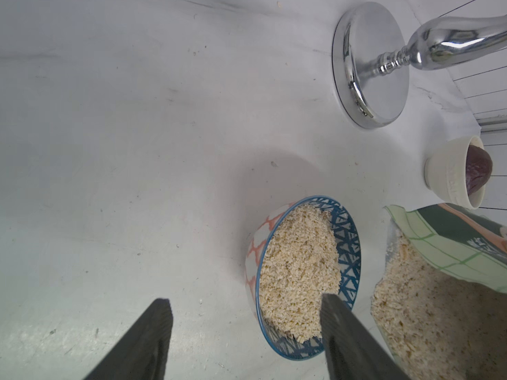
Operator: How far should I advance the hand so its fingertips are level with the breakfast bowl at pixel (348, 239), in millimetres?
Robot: Roughly 100 millimetres.
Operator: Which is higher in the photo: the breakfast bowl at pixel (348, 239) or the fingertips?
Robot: The breakfast bowl at pixel (348, 239) is higher in the photo.
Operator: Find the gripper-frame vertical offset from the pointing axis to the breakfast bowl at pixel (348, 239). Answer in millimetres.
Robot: The TCP, moving up or down in gripper coordinates to center on the breakfast bowl at pixel (348, 239), needs to go 55 millimetres down.
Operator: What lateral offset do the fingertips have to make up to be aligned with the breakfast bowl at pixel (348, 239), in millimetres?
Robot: Roughly 104 millimetres right for the breakfast bowl at pixel (348, 239).
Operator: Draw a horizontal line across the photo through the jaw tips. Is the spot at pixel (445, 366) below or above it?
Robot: In the photo, the spot at pixel (445, 366) is below the jaw tips.
